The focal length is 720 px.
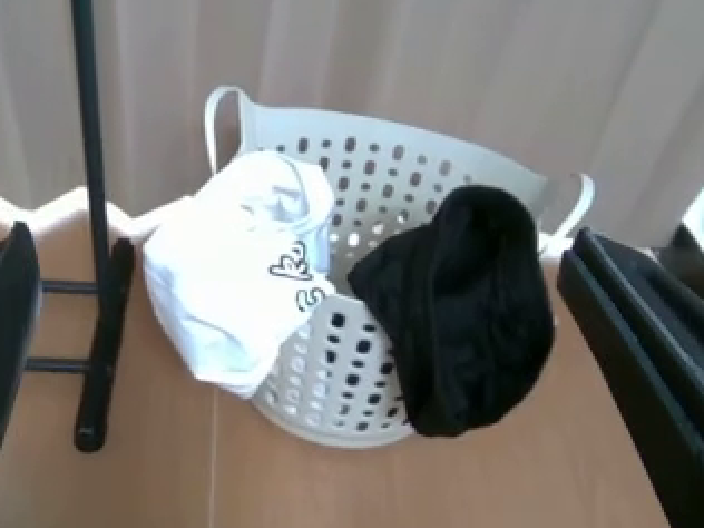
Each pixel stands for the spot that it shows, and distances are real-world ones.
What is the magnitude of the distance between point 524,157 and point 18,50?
0.831 m

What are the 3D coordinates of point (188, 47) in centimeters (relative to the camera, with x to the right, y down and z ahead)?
(-24.8, -32.5, 108.1)

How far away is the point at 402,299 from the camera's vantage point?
724mm

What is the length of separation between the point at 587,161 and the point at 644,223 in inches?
7.92

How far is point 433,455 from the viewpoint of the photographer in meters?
1.031

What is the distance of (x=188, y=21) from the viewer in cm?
105.3

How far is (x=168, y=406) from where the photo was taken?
1.002 metres

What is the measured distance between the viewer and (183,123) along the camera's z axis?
1.171 m

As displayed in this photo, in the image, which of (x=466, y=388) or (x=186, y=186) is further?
(x=186, y=186)

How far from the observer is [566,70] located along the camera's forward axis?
1.176 metres

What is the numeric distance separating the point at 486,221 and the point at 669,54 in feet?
1.936

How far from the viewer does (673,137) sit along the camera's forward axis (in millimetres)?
1287

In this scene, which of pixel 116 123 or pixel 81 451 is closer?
pixel 81 451

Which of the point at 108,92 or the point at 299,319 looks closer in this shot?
the point at 299,319

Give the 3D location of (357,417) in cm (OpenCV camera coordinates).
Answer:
(0.4, 19.4, 91.7)

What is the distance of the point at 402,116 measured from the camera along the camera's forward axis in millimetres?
1182

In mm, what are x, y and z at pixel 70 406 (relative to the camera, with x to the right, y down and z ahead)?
(-395, 200, 968)

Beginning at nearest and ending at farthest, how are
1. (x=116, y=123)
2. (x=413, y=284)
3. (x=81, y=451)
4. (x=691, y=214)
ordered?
(x=413, y=284), (x=81, y=451), (x=116, y=123), (x=691, y=214)

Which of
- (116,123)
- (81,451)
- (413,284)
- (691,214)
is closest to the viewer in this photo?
(413,284)

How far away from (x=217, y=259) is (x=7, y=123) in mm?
565

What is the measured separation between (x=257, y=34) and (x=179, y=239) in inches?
16.74

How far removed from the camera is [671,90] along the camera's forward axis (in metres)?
1.223

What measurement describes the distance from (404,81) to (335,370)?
0.506 m
